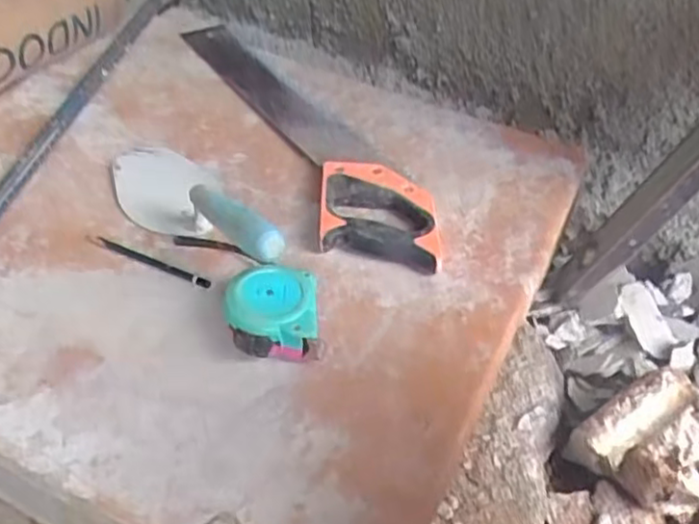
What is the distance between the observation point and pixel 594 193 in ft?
2.878

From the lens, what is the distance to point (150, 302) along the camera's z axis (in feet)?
1.970

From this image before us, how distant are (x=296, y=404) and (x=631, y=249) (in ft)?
1.405

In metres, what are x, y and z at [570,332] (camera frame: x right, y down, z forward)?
(0.250, 0.080, 0.802)

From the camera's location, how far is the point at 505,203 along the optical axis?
2.406 feet

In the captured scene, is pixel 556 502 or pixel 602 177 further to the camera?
pixel 602 177

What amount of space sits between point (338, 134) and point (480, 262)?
0.747ft

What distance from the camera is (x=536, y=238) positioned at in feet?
2.288

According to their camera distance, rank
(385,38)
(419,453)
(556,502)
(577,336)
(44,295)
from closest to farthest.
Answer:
(419,453), (44,295), (556,502), (577,336), (385,38)

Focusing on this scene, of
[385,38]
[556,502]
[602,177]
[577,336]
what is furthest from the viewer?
[385,38]

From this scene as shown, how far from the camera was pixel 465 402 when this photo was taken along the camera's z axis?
0.553 metres

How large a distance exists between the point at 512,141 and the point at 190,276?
444 millimetres

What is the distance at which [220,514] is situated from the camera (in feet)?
1.545

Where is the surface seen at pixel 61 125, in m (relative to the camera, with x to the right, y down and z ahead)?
(-0.302, -0.142, 0.743)

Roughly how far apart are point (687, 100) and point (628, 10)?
12.7 cm

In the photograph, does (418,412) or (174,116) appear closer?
(418,412)

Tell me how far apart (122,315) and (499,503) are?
36.6 centimetres

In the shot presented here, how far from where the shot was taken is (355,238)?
0.663 m

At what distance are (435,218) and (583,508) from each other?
306mm

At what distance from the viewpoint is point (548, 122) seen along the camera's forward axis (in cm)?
90.5

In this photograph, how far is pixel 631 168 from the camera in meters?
0.883

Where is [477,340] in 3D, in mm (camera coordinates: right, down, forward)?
(109, 67, 607)

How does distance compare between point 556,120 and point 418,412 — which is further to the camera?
point 556,120
